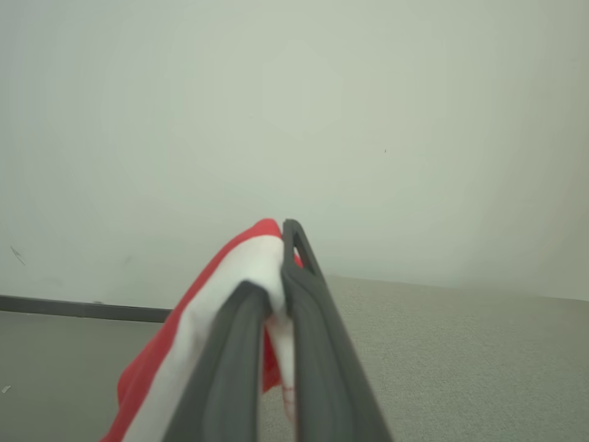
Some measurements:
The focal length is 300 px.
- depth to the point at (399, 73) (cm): 68.0
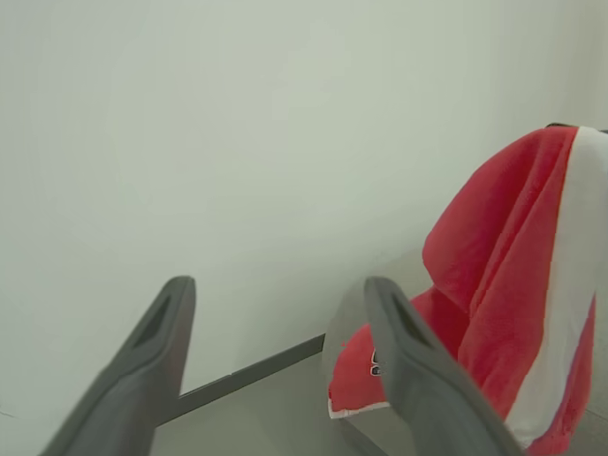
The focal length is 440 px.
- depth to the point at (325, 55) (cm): 78.1
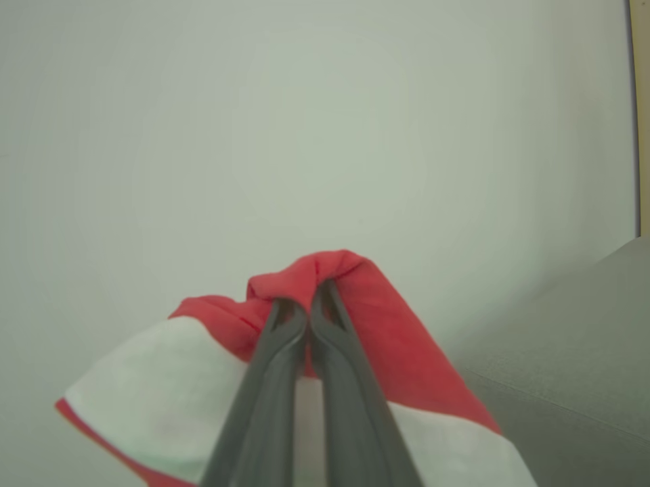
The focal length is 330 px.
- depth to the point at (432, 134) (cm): 84.8
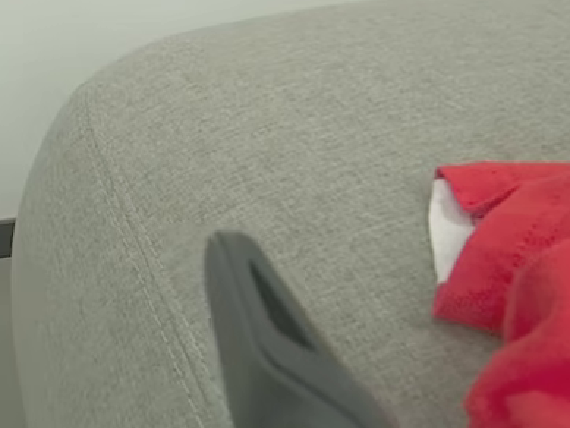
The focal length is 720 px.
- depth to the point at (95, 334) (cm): 24.8
